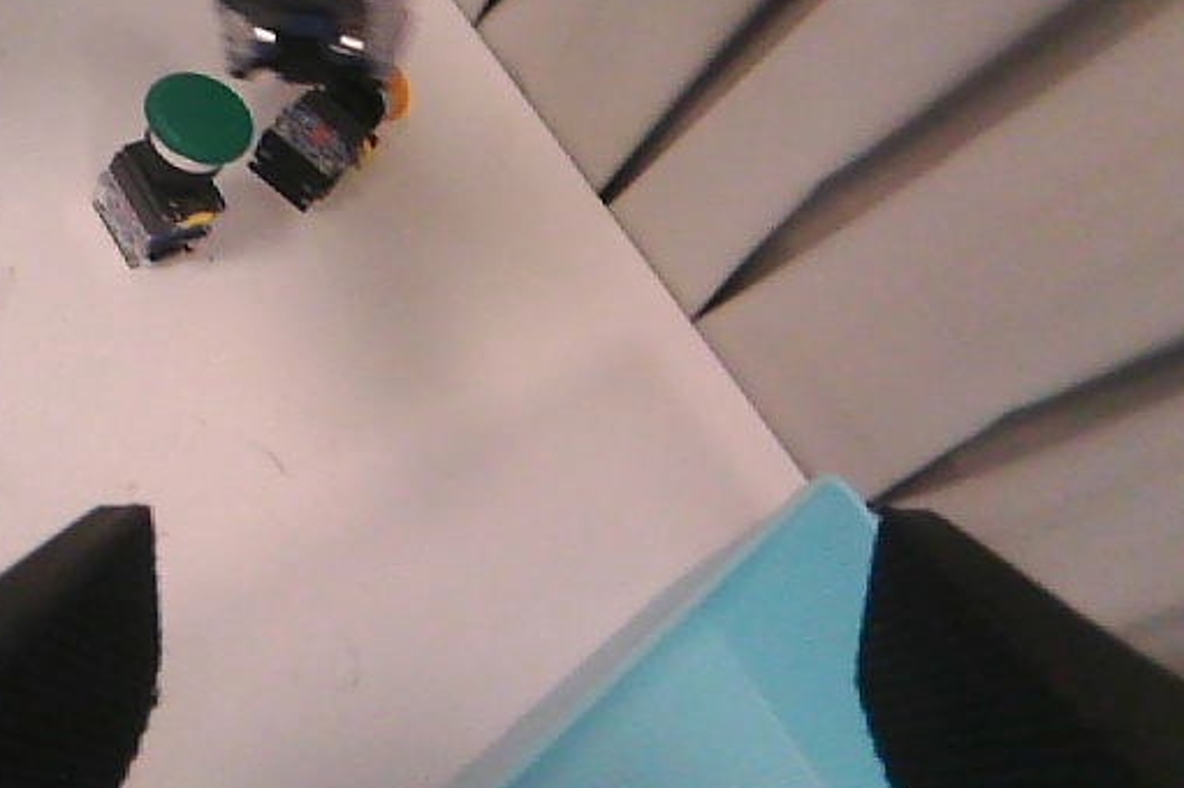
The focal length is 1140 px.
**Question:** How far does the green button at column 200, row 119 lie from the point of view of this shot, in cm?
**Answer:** approximately 40.6 cm

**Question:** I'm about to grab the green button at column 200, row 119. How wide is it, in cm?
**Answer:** approximately 3.7 cm

